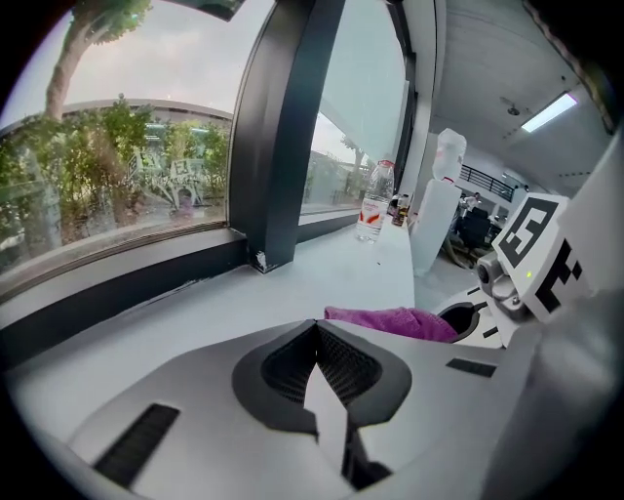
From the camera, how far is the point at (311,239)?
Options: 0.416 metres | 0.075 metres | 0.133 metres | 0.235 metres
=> 0.416 metres
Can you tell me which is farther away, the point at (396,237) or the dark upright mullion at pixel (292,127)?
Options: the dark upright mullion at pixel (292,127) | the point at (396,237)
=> the point at (396,237)
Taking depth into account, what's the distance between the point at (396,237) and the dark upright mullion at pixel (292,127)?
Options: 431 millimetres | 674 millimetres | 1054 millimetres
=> 674 millimetres
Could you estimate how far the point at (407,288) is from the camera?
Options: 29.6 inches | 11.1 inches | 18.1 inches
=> 11.1 inches
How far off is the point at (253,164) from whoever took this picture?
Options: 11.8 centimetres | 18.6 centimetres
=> 18.6 centimetres
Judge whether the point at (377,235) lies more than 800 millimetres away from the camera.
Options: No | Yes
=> No
